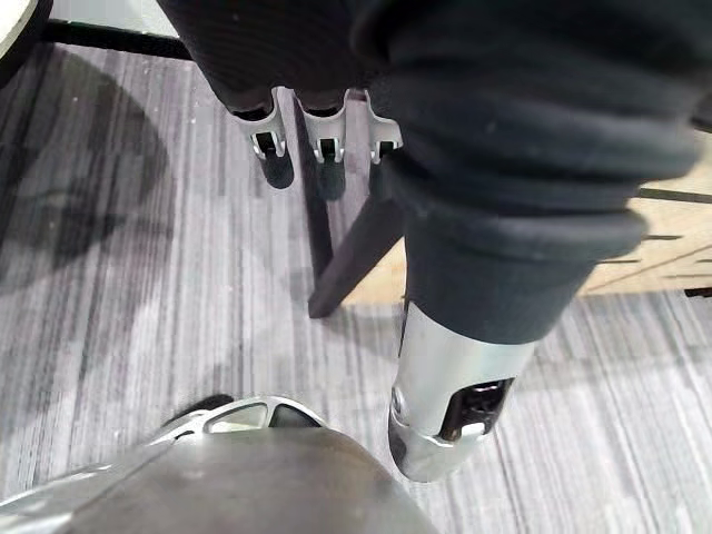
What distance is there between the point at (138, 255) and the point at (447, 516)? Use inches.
27.2 in.
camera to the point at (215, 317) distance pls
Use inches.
22.7 in.
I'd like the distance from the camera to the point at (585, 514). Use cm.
65.9 cm.
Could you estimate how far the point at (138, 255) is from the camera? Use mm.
573 mm.
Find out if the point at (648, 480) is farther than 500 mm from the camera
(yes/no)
Yes.
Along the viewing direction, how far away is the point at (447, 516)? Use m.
0.578 m.
